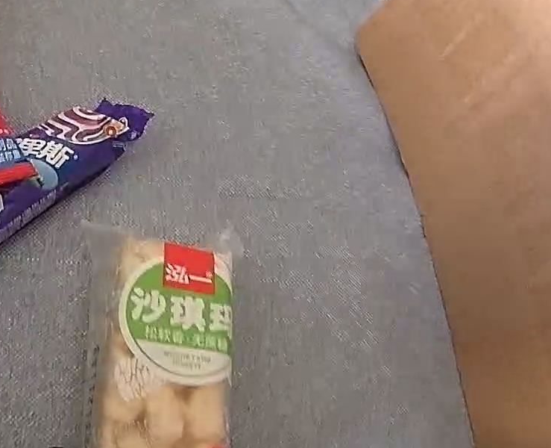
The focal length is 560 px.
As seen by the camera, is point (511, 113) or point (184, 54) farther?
point (184, 54)

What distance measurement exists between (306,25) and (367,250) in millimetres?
151

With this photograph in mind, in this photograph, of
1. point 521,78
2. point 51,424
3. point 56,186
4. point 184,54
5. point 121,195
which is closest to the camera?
point 51,424

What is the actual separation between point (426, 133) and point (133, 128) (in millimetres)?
155

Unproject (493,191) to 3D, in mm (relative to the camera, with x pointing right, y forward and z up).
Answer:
(100, 240, 18)

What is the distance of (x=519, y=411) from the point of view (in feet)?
0.699

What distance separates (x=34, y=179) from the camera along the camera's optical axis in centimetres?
17.2

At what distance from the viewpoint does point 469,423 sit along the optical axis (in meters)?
0.237

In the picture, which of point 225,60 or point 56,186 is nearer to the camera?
point 56,186

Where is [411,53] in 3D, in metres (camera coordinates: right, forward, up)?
(0.079, 0.295, 0.096)

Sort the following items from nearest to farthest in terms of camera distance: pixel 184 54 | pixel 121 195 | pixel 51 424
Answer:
pixel 51 424 → pixel 121 195 → pixel 184 54

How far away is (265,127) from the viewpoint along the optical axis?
0.861 ft

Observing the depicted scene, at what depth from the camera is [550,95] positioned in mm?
213

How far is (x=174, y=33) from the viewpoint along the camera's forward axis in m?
0.266

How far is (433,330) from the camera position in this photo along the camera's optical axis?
0.253 m

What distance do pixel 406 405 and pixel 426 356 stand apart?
1.10 inches

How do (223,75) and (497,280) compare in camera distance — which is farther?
(223,75)

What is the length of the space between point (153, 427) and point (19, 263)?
3.23 inches

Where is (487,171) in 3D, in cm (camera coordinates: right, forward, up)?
(9.9, 24.5, 2.7)

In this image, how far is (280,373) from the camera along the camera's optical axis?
0.203 meters

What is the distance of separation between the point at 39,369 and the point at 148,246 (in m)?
0.056

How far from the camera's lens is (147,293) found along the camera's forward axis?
5.91 inches

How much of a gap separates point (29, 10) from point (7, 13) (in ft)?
0.035
